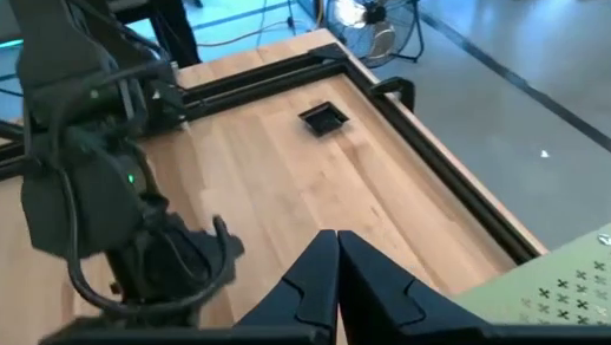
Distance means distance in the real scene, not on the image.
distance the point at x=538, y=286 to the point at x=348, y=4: 2.01 metres
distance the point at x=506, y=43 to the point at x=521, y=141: 0.92 metres
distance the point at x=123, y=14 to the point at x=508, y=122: 1.75 metres
